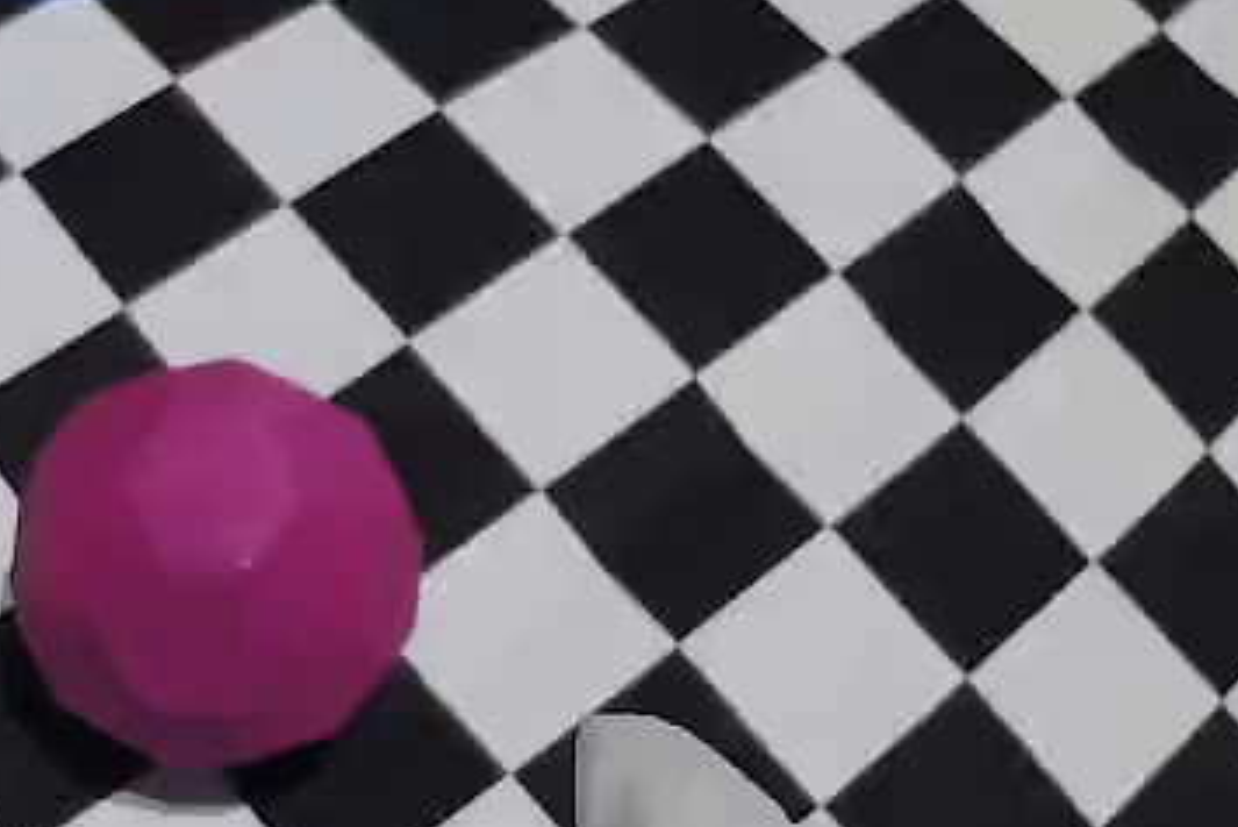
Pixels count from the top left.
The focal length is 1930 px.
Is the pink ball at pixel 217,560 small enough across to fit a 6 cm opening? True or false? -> True
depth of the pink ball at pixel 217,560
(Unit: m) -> Roughly 0.144 m.
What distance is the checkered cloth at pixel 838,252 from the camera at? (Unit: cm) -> That's 19.5 cm.
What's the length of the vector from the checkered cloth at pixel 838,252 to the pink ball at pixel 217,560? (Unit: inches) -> 3.3 in or so.
